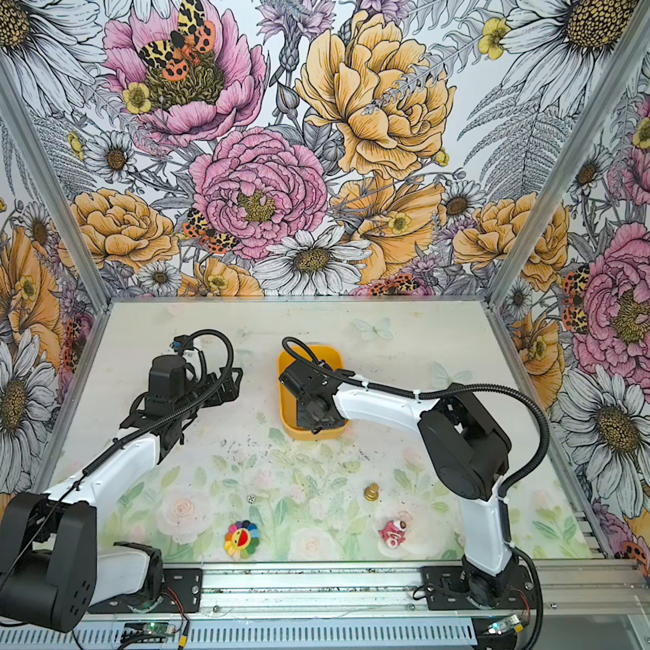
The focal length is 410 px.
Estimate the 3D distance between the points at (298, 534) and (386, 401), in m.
0.390
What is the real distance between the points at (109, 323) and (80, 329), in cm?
7.7
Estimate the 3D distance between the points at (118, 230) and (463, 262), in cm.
96.5
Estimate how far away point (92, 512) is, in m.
0.438
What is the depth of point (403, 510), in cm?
85.4
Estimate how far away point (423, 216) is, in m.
1.067
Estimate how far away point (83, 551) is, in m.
0.429
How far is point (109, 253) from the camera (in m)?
1.149
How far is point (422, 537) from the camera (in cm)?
81.5
